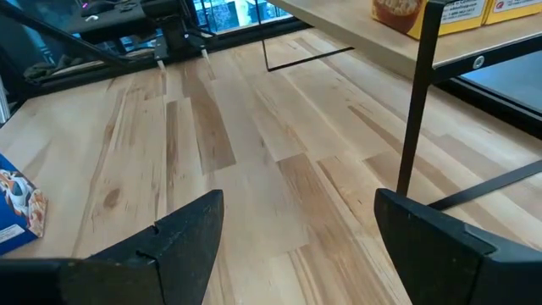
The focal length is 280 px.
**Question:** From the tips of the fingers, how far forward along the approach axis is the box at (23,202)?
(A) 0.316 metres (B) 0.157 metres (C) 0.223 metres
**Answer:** (B)

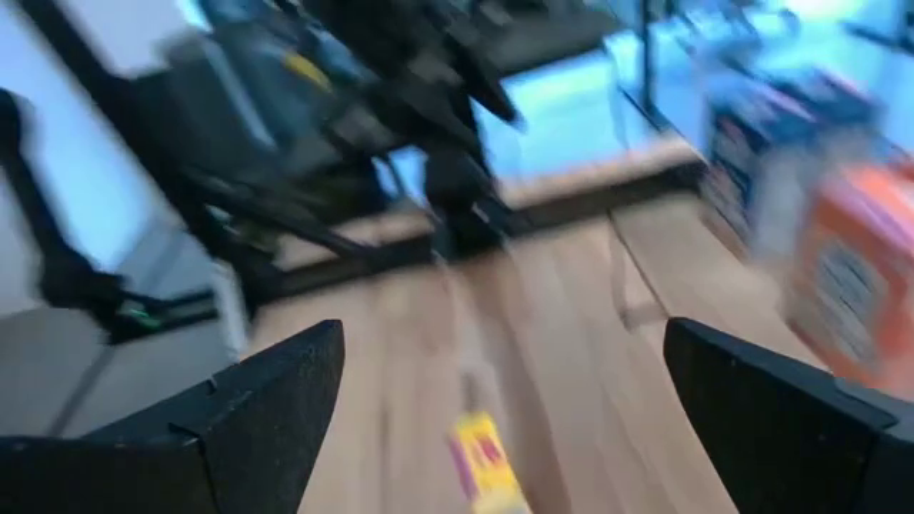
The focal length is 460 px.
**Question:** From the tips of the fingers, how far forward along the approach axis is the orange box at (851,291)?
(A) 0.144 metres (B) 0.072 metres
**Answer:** (A)

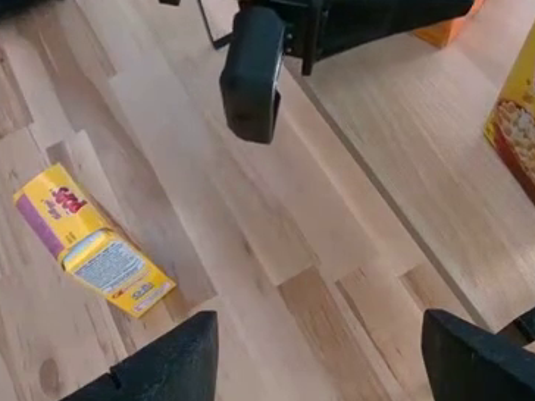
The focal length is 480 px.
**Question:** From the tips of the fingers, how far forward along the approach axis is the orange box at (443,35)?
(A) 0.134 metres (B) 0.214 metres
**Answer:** (B)

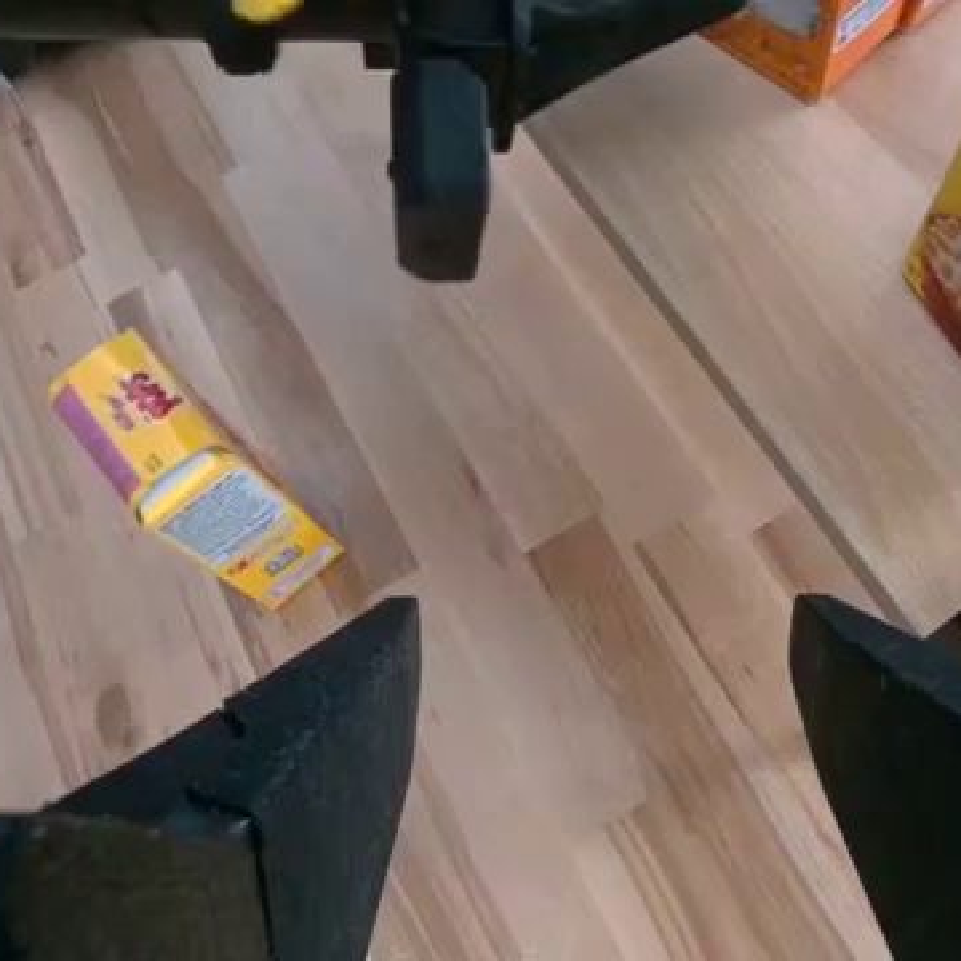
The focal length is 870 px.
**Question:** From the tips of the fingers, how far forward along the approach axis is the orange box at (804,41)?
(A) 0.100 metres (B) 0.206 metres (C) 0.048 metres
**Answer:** (B)

